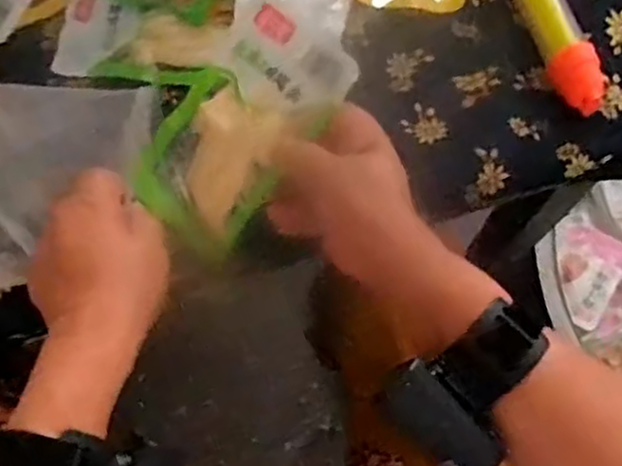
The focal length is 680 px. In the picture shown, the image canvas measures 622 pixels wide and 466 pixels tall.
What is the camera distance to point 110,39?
1.561ft

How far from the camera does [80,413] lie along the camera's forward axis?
30.8 centimetres

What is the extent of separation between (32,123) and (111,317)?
0.510 ft

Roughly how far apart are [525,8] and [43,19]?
1.106 feet

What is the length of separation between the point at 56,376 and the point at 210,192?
0.144 metres

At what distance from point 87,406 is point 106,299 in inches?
2.15

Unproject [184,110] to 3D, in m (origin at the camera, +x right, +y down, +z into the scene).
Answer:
(-0.076, -0.071, 0.418)

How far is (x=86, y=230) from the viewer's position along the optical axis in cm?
35.2

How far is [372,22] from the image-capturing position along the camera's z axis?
0.501 m

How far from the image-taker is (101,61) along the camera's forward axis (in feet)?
1.536

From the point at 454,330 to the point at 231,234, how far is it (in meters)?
0.140

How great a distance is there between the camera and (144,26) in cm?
47.8

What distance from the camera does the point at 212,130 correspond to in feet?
1.344

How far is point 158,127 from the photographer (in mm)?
421

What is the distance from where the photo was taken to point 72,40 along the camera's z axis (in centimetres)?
47.9

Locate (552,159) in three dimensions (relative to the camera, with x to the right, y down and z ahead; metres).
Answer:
(0.159, -0.046, 0.462)

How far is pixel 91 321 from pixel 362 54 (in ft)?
0.888

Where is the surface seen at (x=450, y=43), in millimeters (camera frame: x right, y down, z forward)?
(98, -131, 505)
